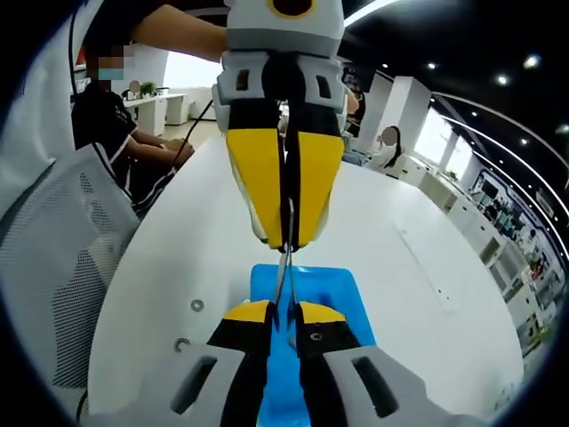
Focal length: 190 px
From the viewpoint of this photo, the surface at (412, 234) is 0.459 m away.
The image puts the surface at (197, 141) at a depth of 2.651 m.
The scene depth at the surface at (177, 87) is 3.178 m.
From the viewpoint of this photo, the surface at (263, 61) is 0.087 m away.
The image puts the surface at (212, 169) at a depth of 0.449 m.
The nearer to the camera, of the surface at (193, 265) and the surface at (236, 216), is the surface at (193, 265).
